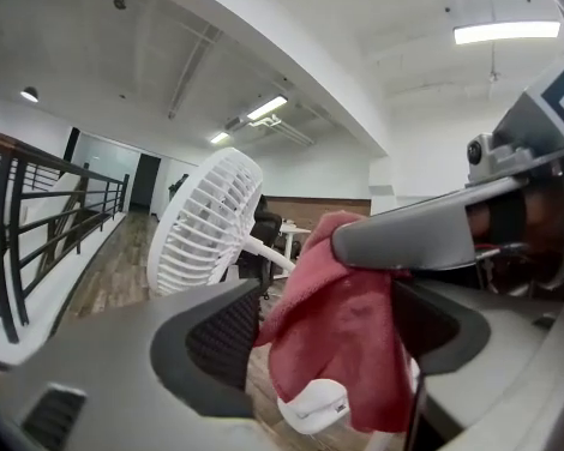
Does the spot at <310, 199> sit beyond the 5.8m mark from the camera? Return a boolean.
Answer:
false
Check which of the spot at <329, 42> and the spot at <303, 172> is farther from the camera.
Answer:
the spot at <303, 172>
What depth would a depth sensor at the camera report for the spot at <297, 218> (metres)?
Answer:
approx. 4.17m
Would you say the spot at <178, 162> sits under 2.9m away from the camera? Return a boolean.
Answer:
false
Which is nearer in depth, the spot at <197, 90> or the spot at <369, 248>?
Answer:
the spot at <369, 248>
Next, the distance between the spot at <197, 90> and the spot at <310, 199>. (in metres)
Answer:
approx. 3.62m
